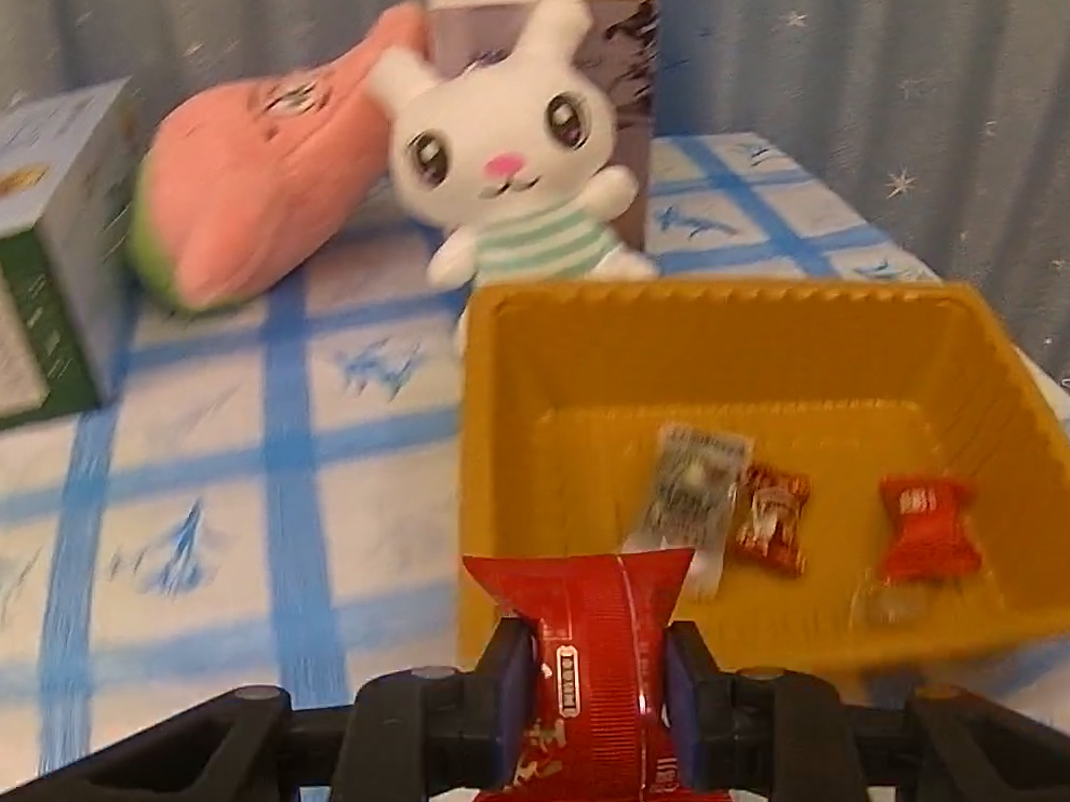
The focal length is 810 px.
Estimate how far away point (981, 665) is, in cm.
32.3
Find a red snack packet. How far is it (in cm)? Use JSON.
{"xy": [594, 770], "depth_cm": 13.3}
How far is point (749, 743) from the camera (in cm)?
9.8
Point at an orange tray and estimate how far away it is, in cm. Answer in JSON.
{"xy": [852, 385], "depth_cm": 42.6}
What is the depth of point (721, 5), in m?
0.65
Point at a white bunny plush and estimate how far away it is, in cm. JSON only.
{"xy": [498, 155], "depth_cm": 39.3}
